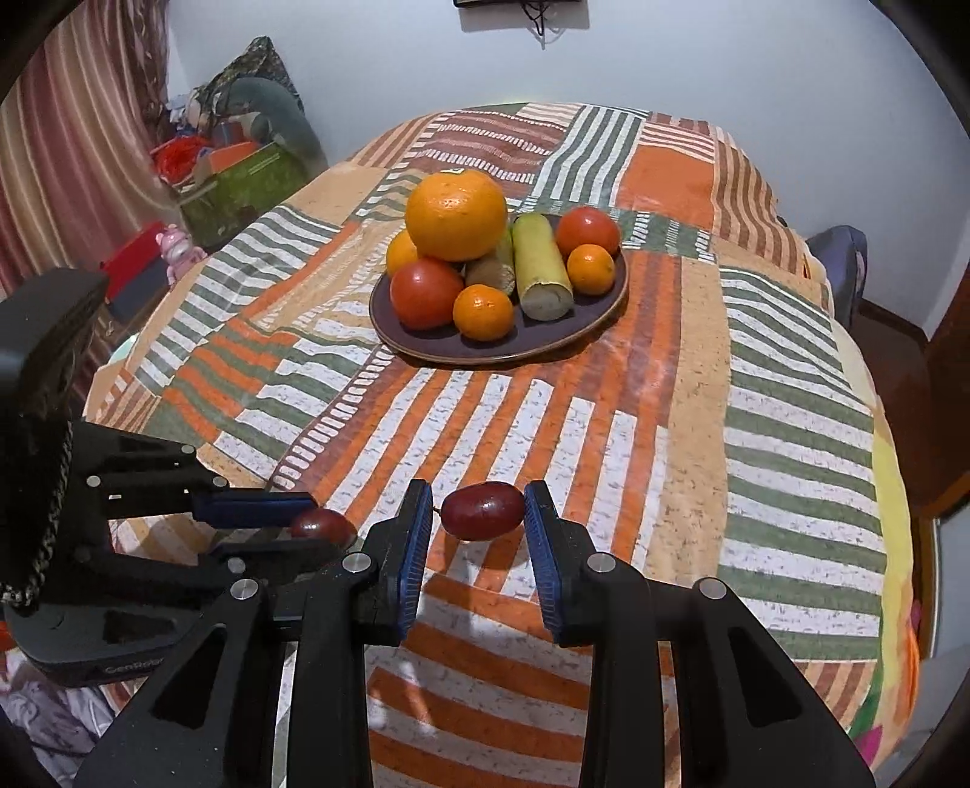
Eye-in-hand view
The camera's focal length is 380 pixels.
At a 2 inches opening, is the small orange at 483,313 too wide for the gripper fingers? Reply YES or NO. Answer: NO.
From the small orange at 483,313, in which camera directions and by how much does the dark round plate at 442,346 lie? Left/right, up/down, forward/back please. Use inches. Answer: Left: 1.0 inches / down: 0.6 inches / forward: 0.9 inches.
